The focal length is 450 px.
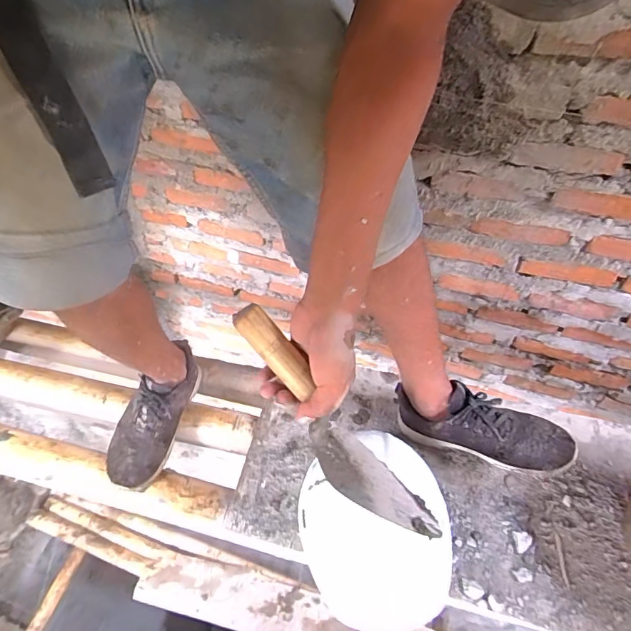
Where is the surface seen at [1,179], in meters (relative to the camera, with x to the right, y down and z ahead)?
(-0.261, -0.113, 0.349)

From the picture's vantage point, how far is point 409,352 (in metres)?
0.666

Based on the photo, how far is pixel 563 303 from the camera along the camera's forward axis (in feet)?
2.943

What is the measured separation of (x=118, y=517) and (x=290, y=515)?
197.3 centimetres

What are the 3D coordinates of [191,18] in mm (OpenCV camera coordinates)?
(-103, -246, 355)

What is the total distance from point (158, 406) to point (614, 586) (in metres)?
0.736

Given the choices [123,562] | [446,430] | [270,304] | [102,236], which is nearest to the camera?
[102,236]

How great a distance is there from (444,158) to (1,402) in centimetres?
213.0

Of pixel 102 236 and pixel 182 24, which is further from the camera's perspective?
pixel 102 236

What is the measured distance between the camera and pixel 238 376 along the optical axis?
0.910m

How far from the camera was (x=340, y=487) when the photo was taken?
0.460 metres

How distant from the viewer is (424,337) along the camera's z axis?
2.130 feet

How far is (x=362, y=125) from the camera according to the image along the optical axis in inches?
14.34

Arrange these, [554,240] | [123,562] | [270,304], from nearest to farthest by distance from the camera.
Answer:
[554,240], [270,304], [123,562]

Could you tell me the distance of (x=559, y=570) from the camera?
0.703 meters

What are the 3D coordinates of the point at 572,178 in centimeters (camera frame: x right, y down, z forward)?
(39.5, -21.3, 72.3)

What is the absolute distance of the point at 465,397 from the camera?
71.9 centimetres

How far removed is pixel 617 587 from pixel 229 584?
6.199ft

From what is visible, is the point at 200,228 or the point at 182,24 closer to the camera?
the point at 182,24

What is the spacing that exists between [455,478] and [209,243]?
709 millimetres

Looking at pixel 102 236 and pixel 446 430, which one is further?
pixel 446 430

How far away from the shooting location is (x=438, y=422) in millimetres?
716

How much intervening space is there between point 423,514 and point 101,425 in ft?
7.393
